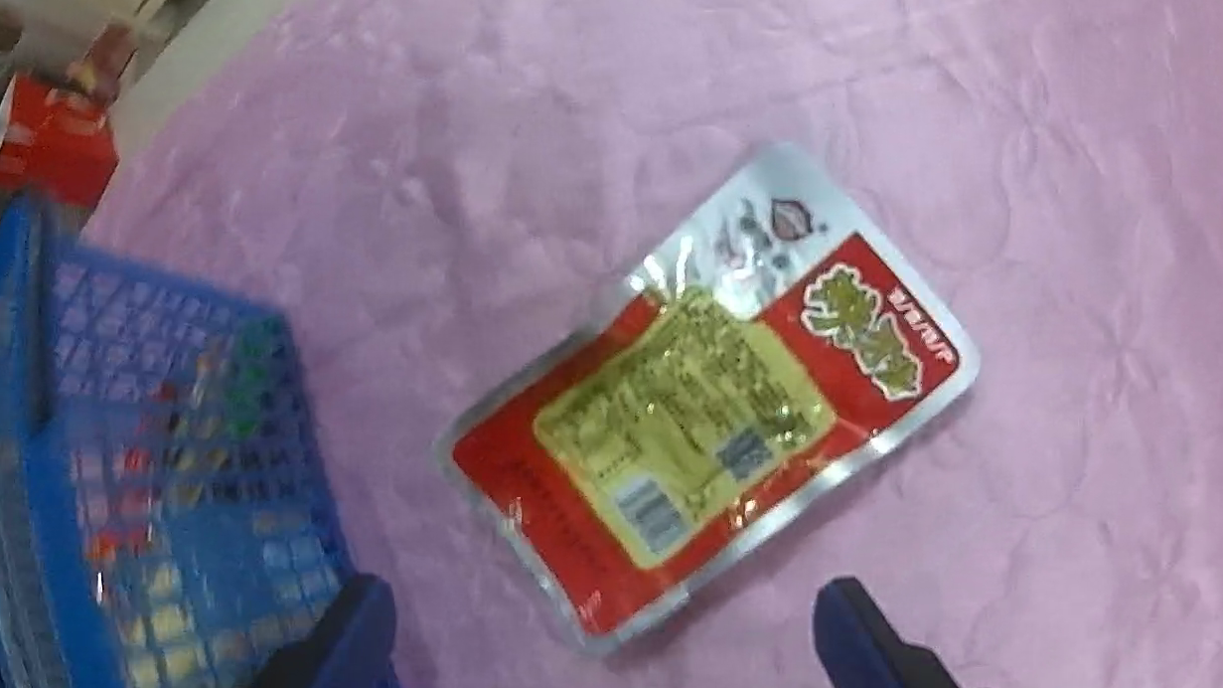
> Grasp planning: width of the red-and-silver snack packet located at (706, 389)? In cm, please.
8.1 centimeters
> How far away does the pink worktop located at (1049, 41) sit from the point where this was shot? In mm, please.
125 millimeters
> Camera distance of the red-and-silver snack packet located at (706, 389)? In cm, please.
16.2 centimeters
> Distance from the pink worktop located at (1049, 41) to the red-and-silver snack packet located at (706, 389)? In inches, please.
6.4 inches
